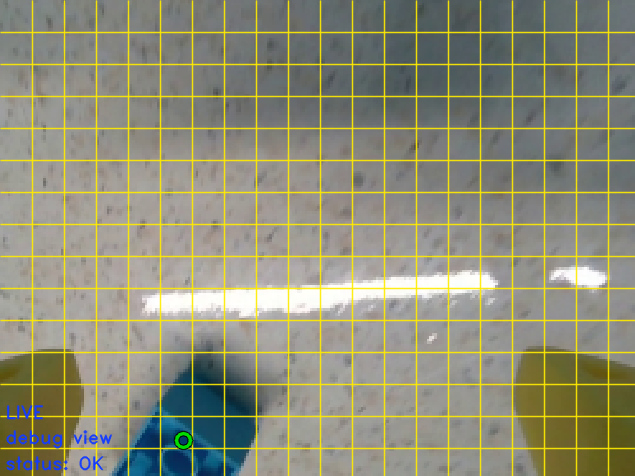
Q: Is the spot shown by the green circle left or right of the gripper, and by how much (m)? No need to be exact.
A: left 0.03 meters
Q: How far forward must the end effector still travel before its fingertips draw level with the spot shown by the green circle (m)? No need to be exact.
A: approx. 0.04 meters
